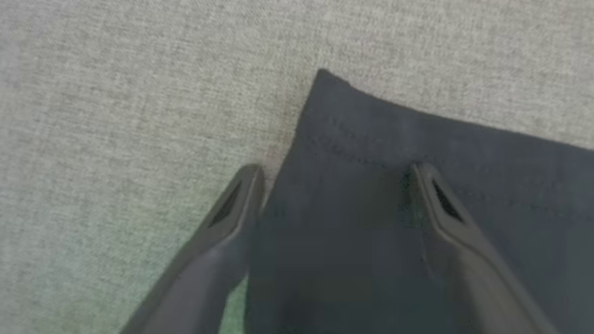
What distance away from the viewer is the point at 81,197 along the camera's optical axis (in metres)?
0.109

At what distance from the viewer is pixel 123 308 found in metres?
0.104

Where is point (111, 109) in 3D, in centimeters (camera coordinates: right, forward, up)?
(-5.3, 11.0, 1.7)

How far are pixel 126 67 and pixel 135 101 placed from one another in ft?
0.035

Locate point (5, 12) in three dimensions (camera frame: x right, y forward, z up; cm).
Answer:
(-9.0, 11.6, 4.8)

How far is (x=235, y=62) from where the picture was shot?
0.107 metres

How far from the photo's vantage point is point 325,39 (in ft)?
0.346

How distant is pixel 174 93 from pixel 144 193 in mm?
29

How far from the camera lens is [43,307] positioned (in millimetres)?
107

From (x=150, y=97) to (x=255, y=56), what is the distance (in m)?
0.032

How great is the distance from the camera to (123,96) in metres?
0.110

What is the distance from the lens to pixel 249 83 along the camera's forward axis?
0.107 m

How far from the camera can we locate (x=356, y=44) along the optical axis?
104mm

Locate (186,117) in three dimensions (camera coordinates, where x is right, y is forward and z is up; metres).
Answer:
(-0.031, 0.108, 0.014)

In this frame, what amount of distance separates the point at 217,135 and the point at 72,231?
48mm

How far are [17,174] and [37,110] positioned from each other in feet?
0.063

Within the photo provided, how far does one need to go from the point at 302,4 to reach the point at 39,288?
109 millimetres

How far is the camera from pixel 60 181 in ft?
0.360
